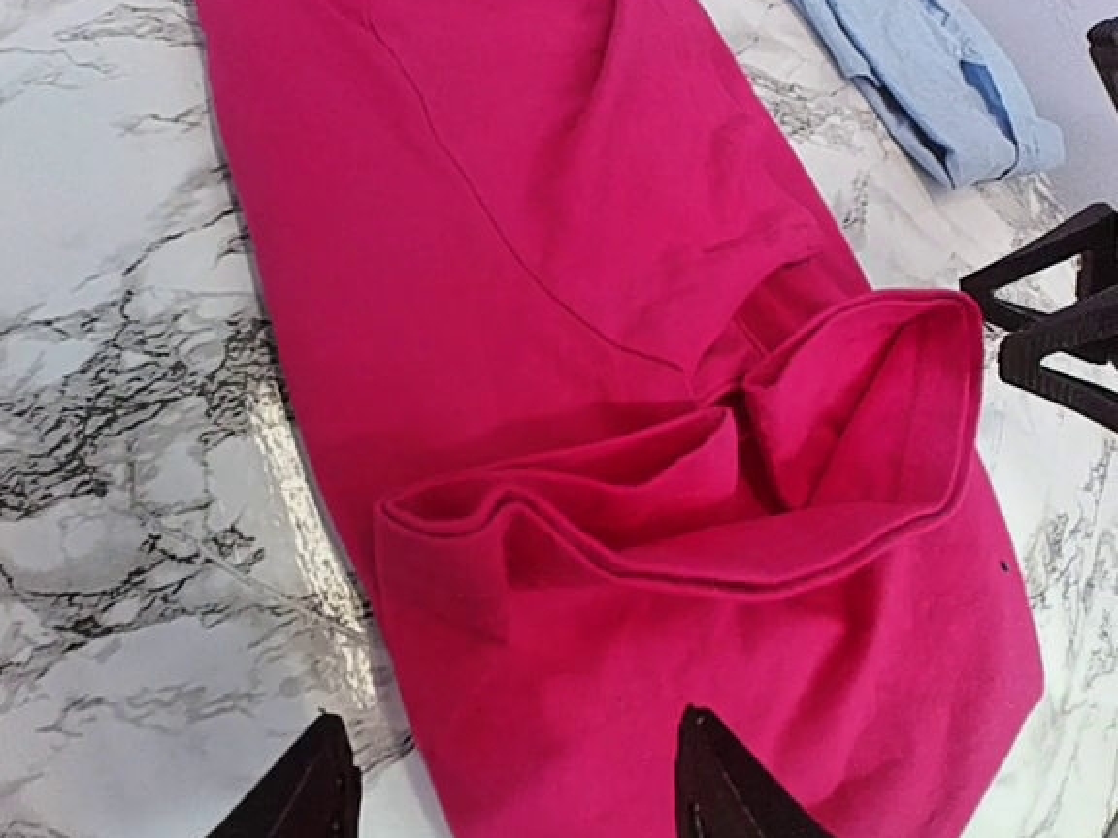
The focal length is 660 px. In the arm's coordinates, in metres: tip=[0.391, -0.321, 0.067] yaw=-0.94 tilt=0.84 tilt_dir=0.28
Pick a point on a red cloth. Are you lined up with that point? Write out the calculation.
Red cloth: at (645, 468)
Spot straight below the gripper: (438, 710)
Offset right in the image ≈ 0.049 m
Offset up in the image ≈ 0.057 m
Image right, in the arm's axes = (cos(yaw), sin(yaw)) = (cos(-0.94), sin(-0.94)) = (0.590, -0.808)
Image up, in the arm's axes = (-sin(yaw), cos(yaw)) = (0.808, 0.590)
Move = offset right * image right + offset up * image up = 0.049 * (0.590, -0.808) + 0.057 * (0.808, 0.590) = (0.075, -0.006) m
Target = tip + move = (0.391, -0.321) + (0.075, -0.006) = (0.466, -0.327) m
Length of the move = sqrt(0.075^2 + (-0.006)^2) = 0.075 m
Lined up (within 0.02 m)? 0.075 >= 0.02, so no
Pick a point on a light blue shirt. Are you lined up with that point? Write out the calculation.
Light blue shirt: at (930, 70)
Spot straight below the gripper: (438, 710)
Offset right in the image ≈ 0.304 m
Offset up in the image ≈ 0.329 m
Image right, in the arm's axes = (cos(yaw), sin(yaw)) = (cos(-0.94), sin(-0.94)) = (0.590, -0.808)
Image up, in the arm's axes = (-sin(yaw), cos(yaw)) = (0.808, 0.590)
Move = offset right * image right + offset up * image up = 0.304 * (0.590, -0.808) + 0.329 * (0.808, 0.590) = (0.445, -0.052) m
Target = tip + move = (0.391, -0.321) + (0.445, -0.052) = (0.836, -0.373) m
Length of the move = sqrt(0.445^2 + (-0.052)^2) = 0.448 m
Lined up (within 0.02 m)? 0.448 >= 0.02, so no
